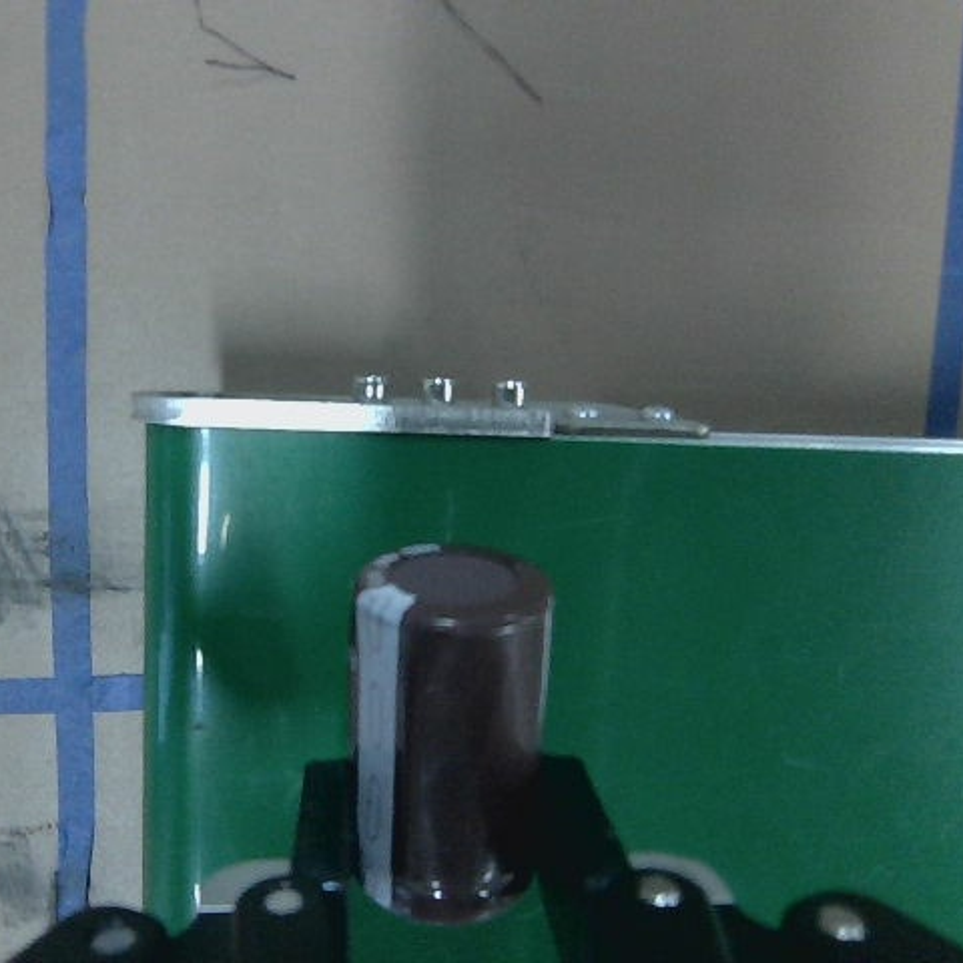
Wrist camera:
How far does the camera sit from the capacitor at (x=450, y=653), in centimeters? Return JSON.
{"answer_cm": 12.9}

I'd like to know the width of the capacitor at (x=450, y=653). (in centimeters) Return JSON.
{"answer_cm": 2.8}

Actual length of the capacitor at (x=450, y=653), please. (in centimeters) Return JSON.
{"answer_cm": 5.7}

